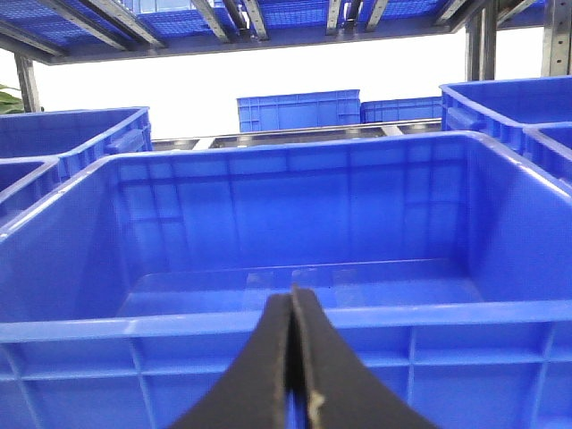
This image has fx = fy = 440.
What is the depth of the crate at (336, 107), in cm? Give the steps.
True size ≈ 42.0 cm
Edges: (239, 115), (359, 106)
Size in the image = √((359 - 239)² + (115 - 106)²) = 120 px
Distance from the camera = focal length · true size / size in the image = 440 · 42.0 / 120 = 154.0 cm
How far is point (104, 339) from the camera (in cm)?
22.0
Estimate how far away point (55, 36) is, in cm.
191.5
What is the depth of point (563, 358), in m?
0.214
